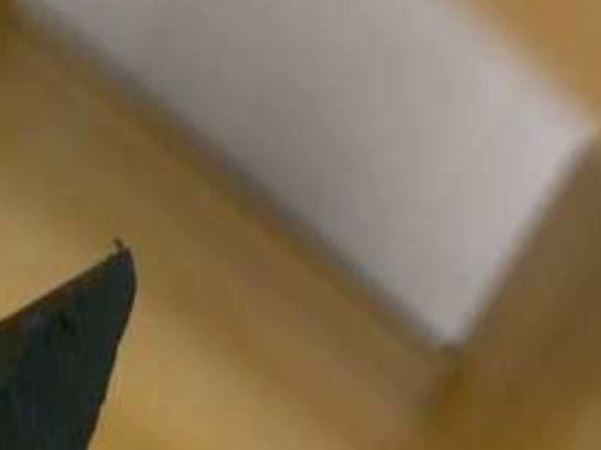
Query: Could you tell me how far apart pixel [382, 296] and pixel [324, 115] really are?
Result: 19.7cm
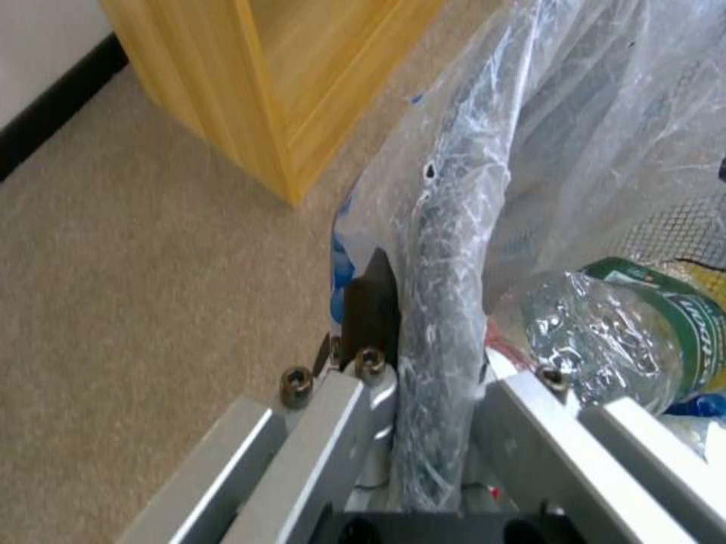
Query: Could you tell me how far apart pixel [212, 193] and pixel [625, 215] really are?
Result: 57.7cm
